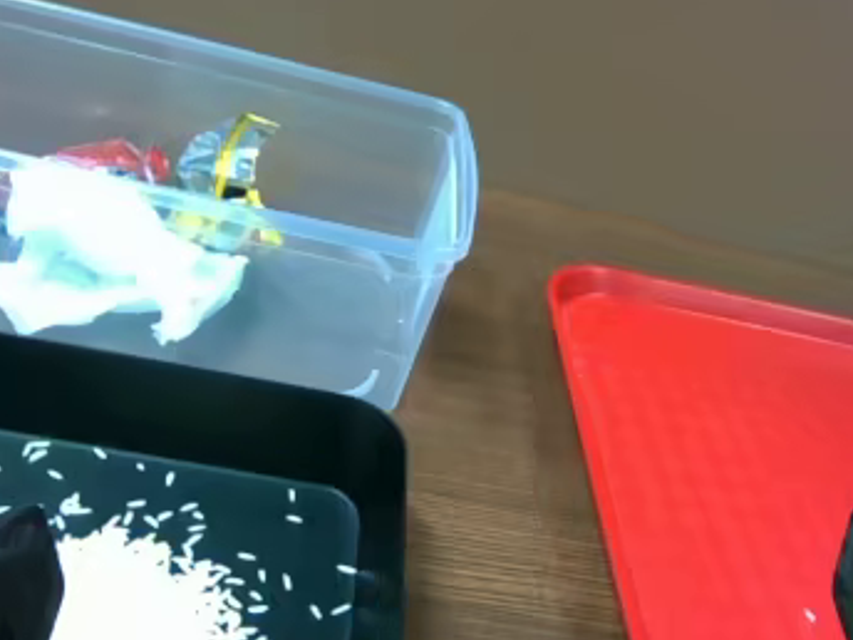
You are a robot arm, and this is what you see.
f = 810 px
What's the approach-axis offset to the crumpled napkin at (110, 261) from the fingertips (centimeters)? 22.8
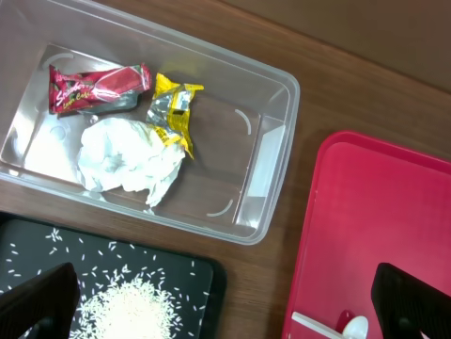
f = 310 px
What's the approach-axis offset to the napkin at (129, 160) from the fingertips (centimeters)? 25.1
